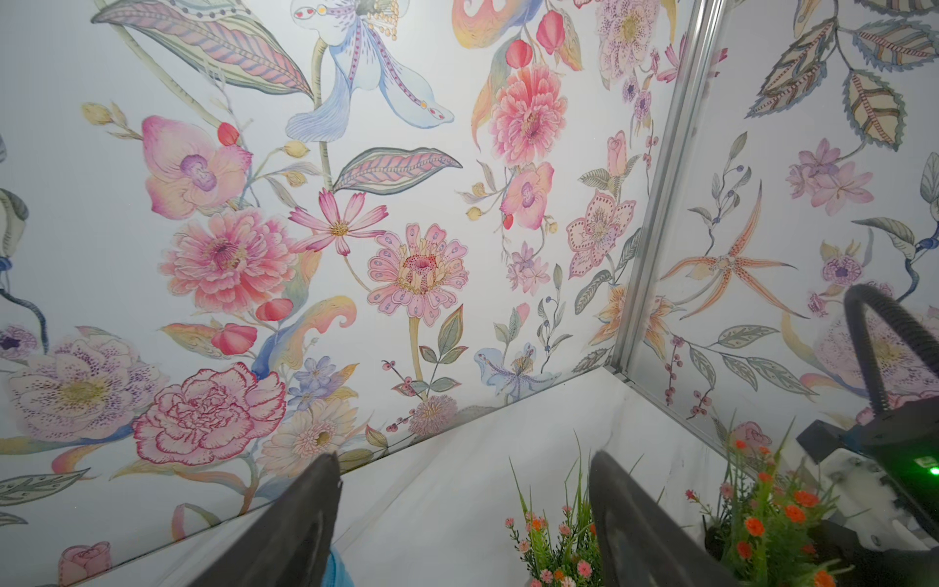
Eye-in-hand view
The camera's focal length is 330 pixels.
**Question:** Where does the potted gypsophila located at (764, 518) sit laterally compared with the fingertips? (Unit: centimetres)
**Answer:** Right by 21.6 cm.

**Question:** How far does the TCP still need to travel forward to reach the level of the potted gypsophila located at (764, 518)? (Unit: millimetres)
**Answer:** About 78 mm.

